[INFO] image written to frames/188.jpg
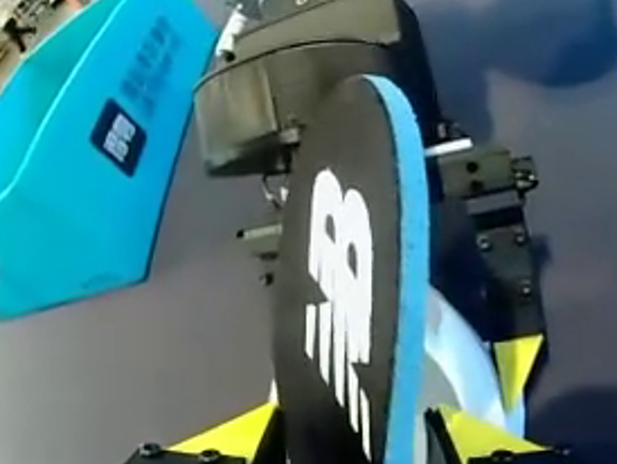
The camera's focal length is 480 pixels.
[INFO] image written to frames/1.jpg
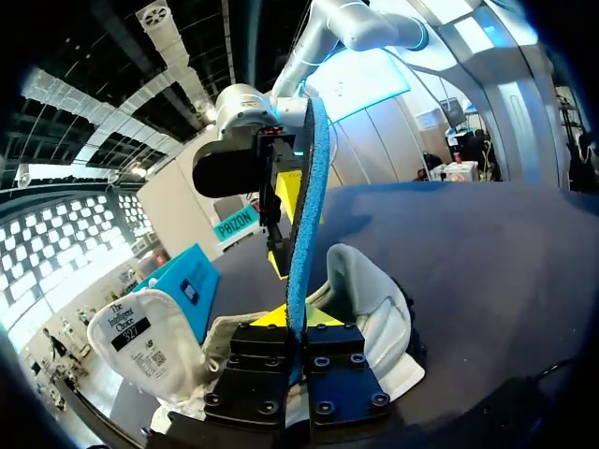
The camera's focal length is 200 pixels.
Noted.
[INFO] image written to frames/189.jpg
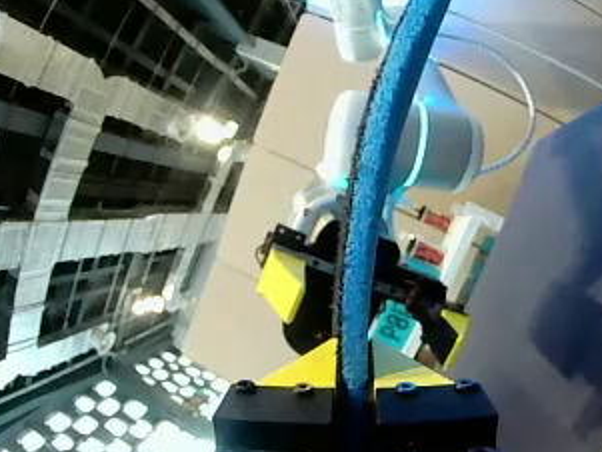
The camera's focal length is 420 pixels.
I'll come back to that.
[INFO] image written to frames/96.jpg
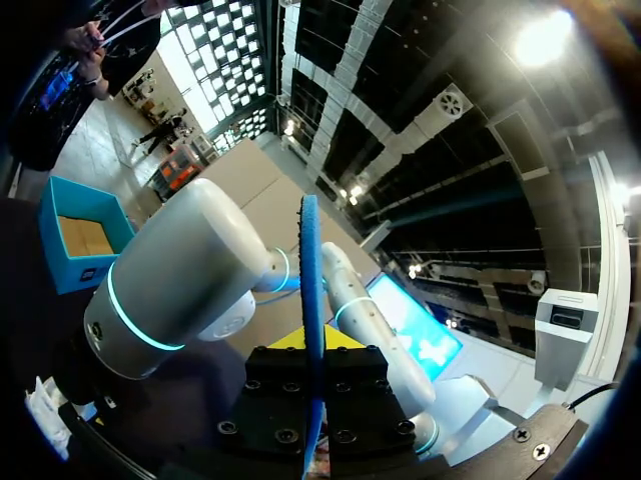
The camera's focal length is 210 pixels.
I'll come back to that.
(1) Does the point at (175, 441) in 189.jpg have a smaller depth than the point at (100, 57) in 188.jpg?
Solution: Nope
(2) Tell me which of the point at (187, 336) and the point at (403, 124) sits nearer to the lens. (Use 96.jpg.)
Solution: The point at (187, 336)
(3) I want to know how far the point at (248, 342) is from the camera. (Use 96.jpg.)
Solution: ~195.6 centimeters
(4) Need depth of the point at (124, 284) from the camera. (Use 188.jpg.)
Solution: ~39.0 centimeters
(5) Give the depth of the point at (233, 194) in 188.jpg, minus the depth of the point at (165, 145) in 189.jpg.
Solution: -619.7 centimeters
